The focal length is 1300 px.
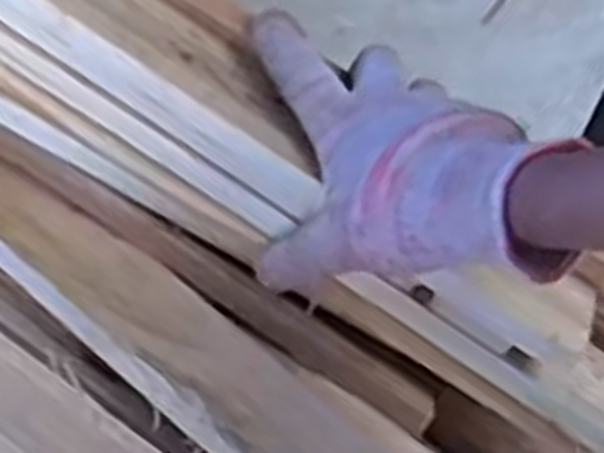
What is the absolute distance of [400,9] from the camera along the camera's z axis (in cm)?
218.6

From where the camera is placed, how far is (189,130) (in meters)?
0.61

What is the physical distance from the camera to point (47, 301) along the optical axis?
1.983 feet

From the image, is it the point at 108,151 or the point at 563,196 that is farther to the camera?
the point at 108,151

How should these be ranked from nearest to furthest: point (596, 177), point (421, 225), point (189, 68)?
point (596, 177)
point (421, 225)
point (189, 68)

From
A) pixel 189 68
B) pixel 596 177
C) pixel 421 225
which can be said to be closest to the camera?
pixel 596 177

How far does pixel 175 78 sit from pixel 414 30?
1.61 meters

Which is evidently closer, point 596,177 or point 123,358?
point 596,177

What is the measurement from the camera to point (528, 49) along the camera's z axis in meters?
2.17

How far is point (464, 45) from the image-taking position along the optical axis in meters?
2.18

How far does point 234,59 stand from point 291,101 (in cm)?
4.0

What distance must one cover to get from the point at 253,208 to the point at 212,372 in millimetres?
85

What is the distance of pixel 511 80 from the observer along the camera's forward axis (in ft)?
7.17

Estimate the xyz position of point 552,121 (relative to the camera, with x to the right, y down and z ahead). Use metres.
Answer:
(0.412, -0.172, 2.197)

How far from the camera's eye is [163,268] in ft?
2.08

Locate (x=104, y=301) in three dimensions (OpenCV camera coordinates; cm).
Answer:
(-9.3, 3.6, 60.7)

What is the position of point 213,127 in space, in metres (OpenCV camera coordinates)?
(-0.041, -0.046, 0.604)

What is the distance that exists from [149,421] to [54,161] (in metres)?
0.14

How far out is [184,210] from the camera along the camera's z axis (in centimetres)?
64.3

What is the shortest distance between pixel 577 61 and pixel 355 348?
1578 millimetres

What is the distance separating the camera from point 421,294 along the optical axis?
62.7 centimetres

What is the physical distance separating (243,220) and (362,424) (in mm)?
115
